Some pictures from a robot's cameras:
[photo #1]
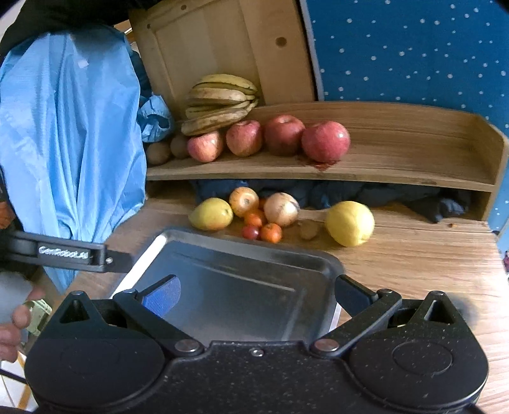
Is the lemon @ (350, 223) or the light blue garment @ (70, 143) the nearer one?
the lemon
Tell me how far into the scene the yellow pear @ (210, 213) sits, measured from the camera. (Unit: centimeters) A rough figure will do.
34 cm
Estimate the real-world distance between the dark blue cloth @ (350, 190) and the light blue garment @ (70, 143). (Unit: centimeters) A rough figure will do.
49 cm
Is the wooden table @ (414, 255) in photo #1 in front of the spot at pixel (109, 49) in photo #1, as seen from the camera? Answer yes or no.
yes
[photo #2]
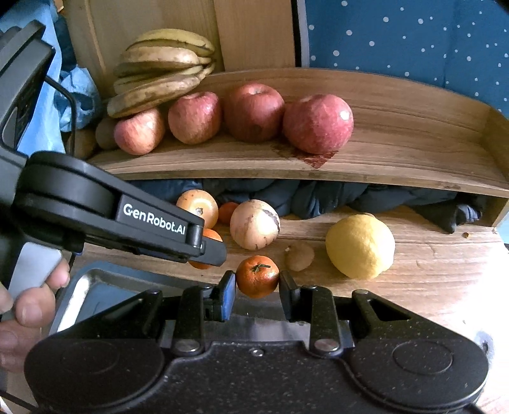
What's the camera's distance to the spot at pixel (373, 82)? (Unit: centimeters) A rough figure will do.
22 cm
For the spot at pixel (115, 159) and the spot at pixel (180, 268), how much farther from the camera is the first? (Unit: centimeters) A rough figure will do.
4 cm
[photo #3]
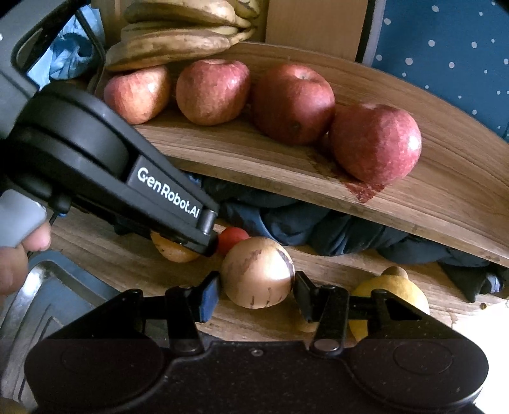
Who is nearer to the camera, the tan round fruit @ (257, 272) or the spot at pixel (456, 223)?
the tan round fruit @ (257, 272)
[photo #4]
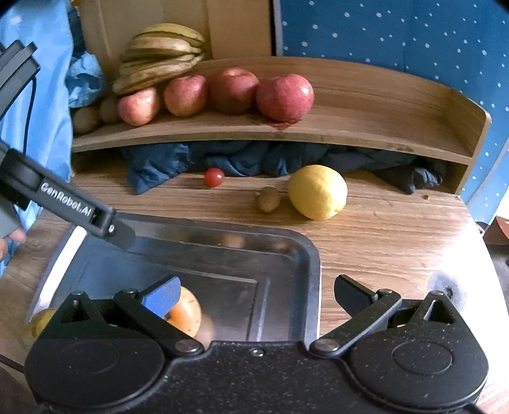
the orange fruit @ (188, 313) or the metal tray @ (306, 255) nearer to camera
the orange fruit
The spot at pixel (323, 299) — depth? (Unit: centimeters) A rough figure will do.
19 cm
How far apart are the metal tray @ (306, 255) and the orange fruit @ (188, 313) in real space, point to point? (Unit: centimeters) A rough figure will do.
11 cm
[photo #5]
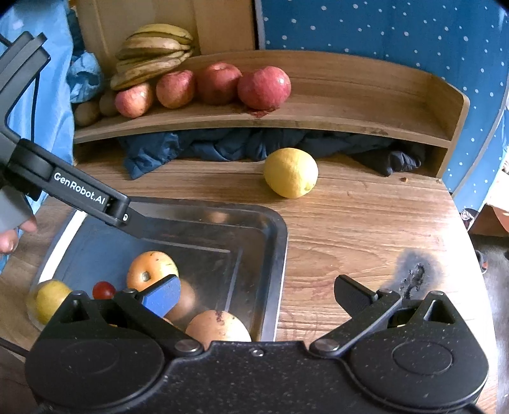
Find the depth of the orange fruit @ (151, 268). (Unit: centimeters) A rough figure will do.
18 cm
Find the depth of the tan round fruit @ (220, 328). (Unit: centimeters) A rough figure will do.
14 cm
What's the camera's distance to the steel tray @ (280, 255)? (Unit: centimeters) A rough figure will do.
21 cm
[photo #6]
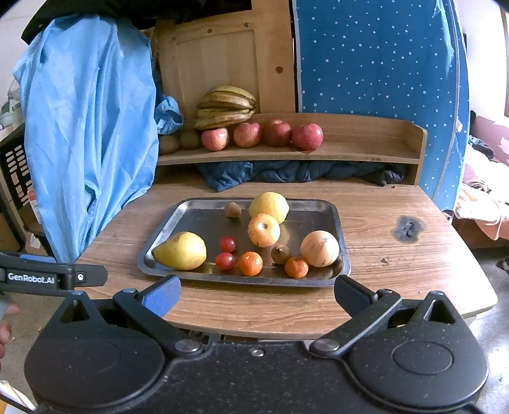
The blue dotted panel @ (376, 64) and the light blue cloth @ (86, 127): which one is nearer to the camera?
the light blue cloth
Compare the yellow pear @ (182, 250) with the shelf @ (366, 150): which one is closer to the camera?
the yellow pear
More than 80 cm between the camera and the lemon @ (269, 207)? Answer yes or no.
no
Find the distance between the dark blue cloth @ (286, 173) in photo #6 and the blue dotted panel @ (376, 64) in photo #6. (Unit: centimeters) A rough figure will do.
35 cm
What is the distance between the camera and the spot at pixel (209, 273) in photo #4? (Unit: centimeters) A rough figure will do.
21 cm
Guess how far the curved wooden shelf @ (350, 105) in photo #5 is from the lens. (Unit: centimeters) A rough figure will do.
29 cm
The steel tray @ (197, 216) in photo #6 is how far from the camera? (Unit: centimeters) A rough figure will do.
43 cm
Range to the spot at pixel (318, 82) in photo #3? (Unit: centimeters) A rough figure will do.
15 cm
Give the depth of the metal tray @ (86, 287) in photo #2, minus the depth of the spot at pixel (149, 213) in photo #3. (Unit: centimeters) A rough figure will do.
14 cm
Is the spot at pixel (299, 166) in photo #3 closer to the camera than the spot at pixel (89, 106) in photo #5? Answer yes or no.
yes
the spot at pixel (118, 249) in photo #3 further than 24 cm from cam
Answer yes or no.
no
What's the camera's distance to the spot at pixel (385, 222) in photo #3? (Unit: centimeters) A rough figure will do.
15 cm
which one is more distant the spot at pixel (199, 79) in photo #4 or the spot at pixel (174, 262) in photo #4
the spot at pixel (199, 79) in photo #4
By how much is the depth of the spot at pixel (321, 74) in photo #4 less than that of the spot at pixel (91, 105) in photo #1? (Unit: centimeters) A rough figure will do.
5 cm
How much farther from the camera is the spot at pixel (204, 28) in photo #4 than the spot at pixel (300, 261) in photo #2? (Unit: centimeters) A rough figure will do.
6 cm
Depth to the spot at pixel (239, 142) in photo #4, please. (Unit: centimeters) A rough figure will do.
28 cm
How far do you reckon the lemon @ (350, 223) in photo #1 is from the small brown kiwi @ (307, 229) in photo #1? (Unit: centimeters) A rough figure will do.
6 cm
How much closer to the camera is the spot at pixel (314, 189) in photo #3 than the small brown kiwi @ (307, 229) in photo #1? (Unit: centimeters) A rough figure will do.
15 cm
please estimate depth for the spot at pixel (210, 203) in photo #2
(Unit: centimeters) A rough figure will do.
25 cm
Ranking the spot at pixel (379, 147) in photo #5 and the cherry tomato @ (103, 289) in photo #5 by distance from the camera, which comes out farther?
the spot at pixel (379, 147) in photo #5
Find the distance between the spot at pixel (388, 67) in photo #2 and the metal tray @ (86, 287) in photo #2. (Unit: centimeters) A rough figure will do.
44 cm
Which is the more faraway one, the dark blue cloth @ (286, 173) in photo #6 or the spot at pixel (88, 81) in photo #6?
the dark blue cloth @ (286, 173) in photo #6
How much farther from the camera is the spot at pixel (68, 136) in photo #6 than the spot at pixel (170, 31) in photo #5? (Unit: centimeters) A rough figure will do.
6 cm
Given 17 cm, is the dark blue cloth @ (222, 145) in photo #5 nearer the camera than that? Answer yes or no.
no
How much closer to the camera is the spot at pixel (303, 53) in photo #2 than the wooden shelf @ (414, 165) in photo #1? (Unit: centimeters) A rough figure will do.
5 cm
